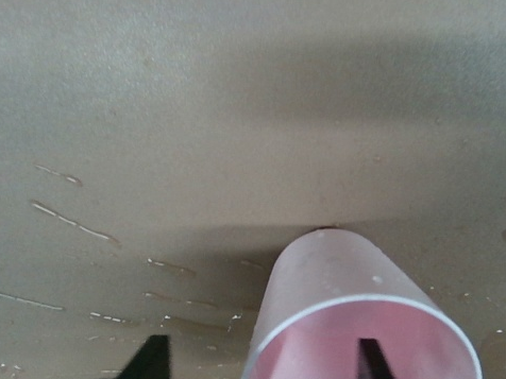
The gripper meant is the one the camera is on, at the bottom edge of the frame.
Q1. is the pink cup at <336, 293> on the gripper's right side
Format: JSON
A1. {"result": true}

